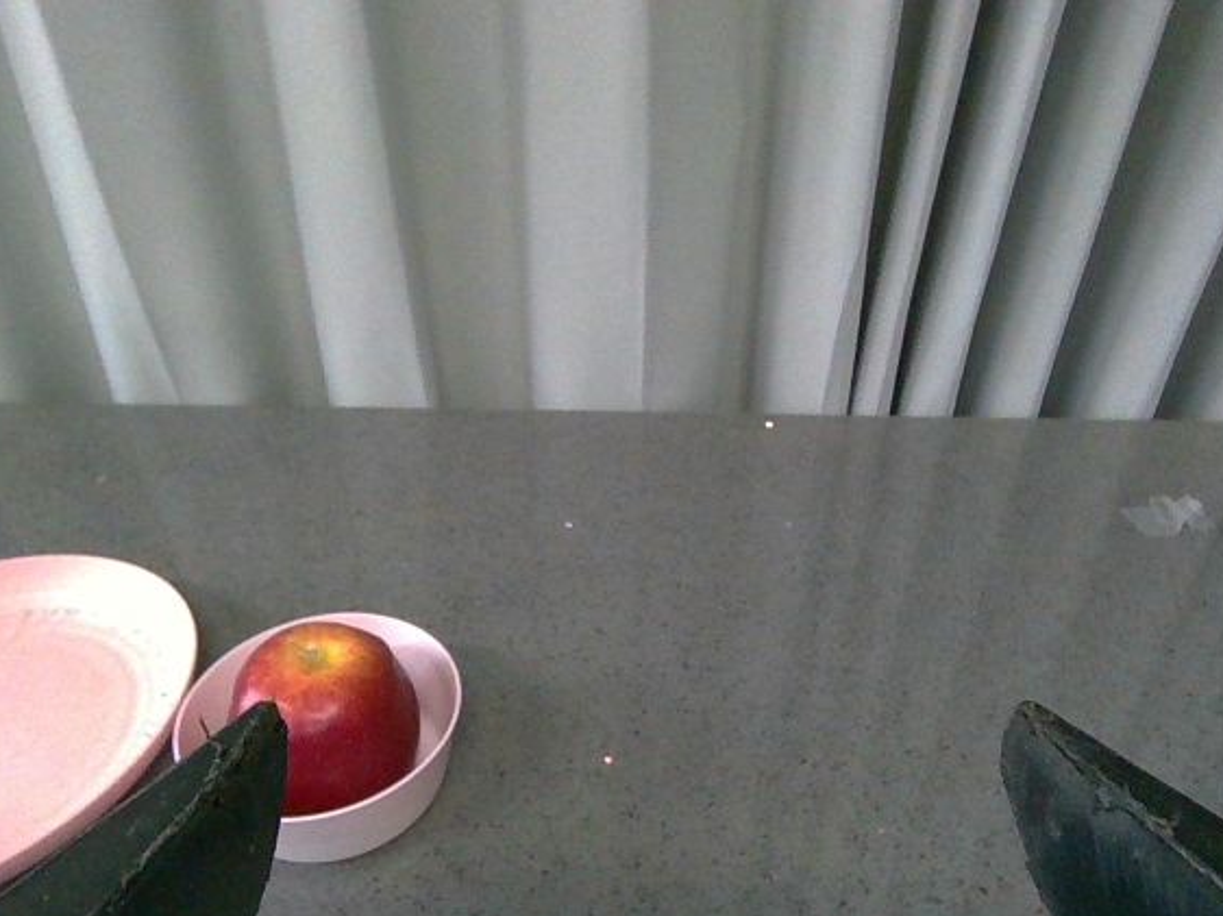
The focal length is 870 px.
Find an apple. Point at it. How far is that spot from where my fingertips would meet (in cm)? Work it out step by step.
Where the fingertips would meet: pixel (640, 726), depth ≈ 10.0 cm
Apple: pixel (334, 675), depth ≈ 35.0 cm
Ahead = object depth - fingertip depth = 35.0 - 10.0 = 25.0 cm
Right of the fingertips ≈ -10.4 cm
Down from the fingertips ≈ 3.6 cm
Straight-line distance = √(ahead² + right² + down²) = √(25.0² + (-10.4)² + 3.6²) = 27.3 cm
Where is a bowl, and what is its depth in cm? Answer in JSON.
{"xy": [347, 832], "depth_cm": 35.0}
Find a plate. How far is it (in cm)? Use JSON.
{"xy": [33, 675], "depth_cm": 44.9}
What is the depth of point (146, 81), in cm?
60.0
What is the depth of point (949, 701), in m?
0.437
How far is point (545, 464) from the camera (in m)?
0.650
